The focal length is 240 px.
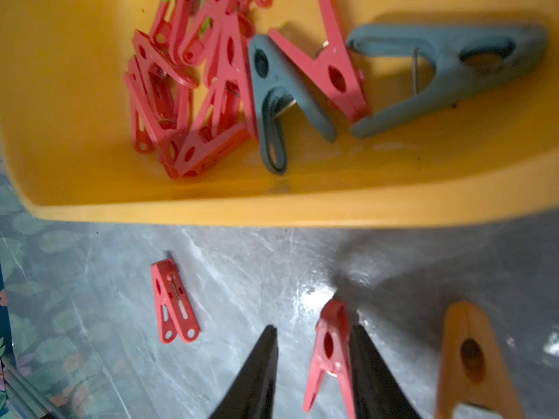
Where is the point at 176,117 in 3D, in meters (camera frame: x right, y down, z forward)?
(-0.062, -0.053, 0.150)

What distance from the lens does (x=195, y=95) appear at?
145 mm

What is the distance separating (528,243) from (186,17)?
0.604 feet

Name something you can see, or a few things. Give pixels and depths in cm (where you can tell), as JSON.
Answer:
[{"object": "box", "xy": [288, 214]}, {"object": "orange clothespin", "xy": [472, 358], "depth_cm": 7.6}]

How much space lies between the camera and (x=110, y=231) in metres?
0.227

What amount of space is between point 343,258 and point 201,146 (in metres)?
0.092

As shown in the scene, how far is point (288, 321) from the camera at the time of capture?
12.9cm

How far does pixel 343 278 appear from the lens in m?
0.109

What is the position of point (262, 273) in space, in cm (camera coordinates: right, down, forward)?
(-0.9, 3.3, 13.5)

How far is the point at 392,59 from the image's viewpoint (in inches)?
3.32

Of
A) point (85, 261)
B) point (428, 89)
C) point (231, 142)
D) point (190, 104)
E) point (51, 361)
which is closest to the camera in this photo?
point (428, 89)

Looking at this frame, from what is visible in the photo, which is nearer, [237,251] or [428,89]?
[428,89]

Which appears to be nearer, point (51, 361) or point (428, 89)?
point (428, 89)

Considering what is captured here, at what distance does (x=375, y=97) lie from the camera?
8.9 cm

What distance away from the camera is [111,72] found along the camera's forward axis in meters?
0.164

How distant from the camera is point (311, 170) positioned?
10.8 cm

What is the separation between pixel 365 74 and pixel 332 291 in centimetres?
9.1

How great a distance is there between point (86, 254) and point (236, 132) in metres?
0.233
